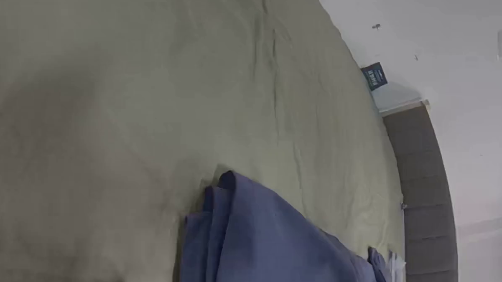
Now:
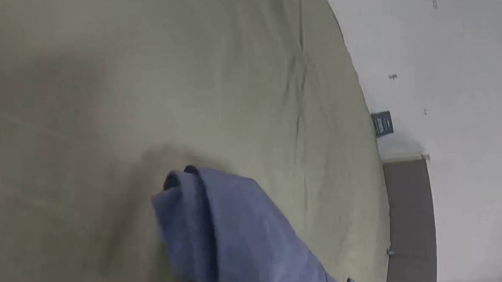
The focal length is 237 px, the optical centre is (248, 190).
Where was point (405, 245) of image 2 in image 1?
[418, 197]
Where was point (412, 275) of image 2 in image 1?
[430, 227]
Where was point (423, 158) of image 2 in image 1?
[422, 105]
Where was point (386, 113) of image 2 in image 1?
[377, 65]
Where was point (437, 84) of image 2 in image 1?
[424, 27]
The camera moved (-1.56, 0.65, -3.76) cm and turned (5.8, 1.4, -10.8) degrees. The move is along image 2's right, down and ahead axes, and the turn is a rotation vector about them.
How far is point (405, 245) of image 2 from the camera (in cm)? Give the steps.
Match in image 1: (418, 197)
Lens distortion: too large to triangulate
Depth ≈ 102.9 cm
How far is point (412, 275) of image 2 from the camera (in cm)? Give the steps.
Match in image 1: (430, 227)
Lens distortion: too large to triangulate
Depth ≈ 93.0 cm
